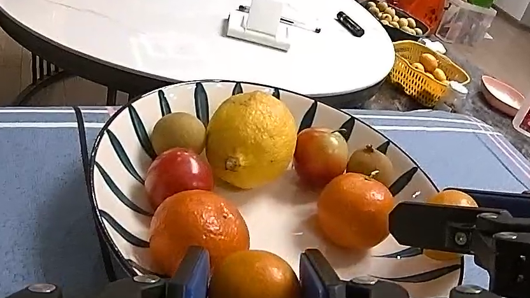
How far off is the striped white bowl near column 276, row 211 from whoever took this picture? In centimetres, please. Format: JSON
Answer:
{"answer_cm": 24.4}
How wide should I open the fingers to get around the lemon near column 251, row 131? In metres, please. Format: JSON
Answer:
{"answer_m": 0.045}
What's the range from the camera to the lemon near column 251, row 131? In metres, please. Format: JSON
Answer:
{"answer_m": 0.227}
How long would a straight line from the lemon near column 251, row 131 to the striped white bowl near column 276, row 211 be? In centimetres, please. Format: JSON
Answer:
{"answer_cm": 4.6}
